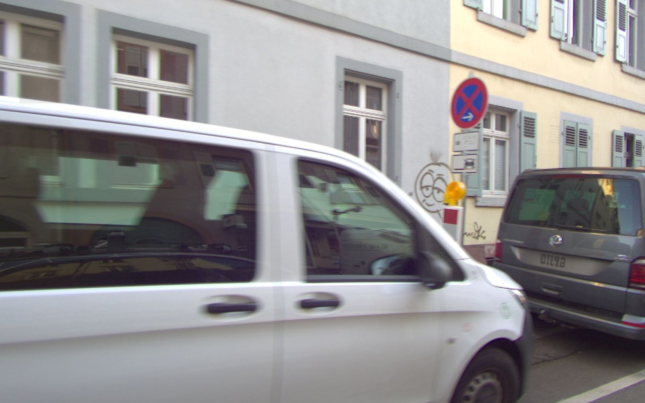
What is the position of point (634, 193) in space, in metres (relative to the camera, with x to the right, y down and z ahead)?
(2.98, -0.07, 3.93)

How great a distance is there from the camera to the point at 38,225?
1.39 metres

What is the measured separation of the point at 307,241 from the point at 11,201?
1123mm

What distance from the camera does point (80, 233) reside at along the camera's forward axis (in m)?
1.47

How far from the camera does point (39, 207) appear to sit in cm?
141

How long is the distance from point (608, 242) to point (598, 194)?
1.62 feet

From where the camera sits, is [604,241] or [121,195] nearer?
[121,195]

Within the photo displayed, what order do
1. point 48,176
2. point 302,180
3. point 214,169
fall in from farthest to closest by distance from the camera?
point 302,180
point 214,169
point 48,176

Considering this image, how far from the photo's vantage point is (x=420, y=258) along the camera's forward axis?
224 centimetres

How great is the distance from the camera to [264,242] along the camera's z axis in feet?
5.98

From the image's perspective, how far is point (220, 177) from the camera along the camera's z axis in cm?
184

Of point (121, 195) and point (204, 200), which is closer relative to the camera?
point (121, 195)

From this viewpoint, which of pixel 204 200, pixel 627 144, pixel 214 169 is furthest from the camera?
pixel 627 144

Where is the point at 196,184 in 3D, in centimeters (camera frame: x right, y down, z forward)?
(-53, -7, 174)

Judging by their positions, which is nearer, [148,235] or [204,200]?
[148,235]

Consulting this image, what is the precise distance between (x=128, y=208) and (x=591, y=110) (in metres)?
11.5

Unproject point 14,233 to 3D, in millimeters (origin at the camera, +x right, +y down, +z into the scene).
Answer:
(-993, 99, 1346)

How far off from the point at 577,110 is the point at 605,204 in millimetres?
6791

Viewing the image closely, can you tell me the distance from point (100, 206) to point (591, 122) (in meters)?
11.6

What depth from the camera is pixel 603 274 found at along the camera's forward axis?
414 centimetres

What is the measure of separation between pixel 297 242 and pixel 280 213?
152 millimetres

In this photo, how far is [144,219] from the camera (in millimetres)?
1633

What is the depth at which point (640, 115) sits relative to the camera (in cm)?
1138
